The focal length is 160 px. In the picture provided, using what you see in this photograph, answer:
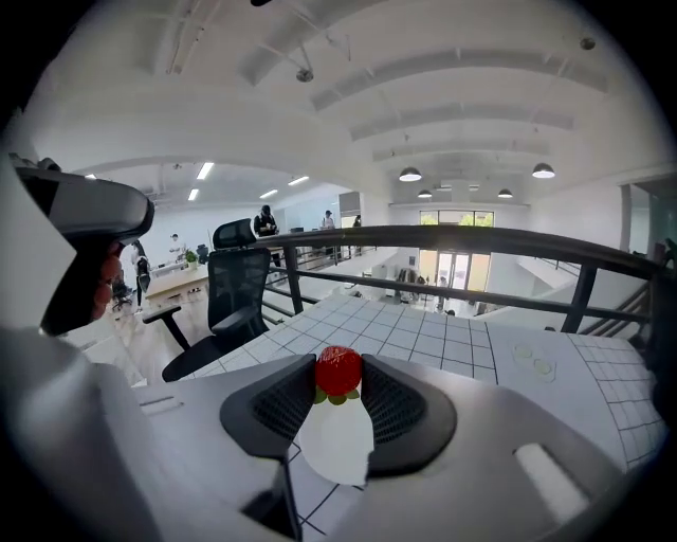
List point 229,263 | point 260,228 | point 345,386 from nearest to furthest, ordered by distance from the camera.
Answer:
1. point 345,386
2. point 229,263
3. point 260,228

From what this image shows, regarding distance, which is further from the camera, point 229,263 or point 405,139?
point 405,139

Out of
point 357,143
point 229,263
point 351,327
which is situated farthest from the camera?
point 357,143

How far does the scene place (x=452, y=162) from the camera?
3973mm

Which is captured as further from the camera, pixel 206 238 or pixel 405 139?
pixel 206 238

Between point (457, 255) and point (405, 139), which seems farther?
point (457, 255)

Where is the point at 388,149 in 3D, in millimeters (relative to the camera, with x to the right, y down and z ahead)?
(1517, -3789, 4039)

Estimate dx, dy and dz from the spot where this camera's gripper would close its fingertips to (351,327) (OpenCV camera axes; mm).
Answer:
(42, 95, 318)

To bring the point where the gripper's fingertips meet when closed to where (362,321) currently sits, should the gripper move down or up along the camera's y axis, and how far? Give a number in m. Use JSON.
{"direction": "down", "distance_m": 0.085}

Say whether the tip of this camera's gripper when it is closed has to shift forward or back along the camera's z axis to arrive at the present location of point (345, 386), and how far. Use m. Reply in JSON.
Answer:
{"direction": "back", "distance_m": 0.018}

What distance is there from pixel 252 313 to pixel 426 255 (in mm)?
6828

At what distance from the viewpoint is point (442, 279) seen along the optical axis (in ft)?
19.481

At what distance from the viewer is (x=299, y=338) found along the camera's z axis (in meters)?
0.391

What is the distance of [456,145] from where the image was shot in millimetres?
3178

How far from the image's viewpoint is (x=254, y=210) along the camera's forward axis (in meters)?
6.272

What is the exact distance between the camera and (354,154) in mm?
3917

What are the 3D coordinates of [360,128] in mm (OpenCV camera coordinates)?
(540, -3710, 3229)

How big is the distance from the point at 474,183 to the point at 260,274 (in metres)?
6.652

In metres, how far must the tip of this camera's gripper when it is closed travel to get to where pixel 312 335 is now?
0.321

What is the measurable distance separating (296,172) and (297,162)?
200 mm

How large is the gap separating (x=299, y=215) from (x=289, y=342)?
623.7 cm

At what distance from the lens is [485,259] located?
495.8 cm

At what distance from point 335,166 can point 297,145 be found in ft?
3.831

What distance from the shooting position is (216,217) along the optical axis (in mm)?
5283

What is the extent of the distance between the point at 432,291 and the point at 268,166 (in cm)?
284.5

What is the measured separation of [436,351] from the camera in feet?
0.981

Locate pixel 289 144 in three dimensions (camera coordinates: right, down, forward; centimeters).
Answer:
(-90.0, -234.5, 235.9)
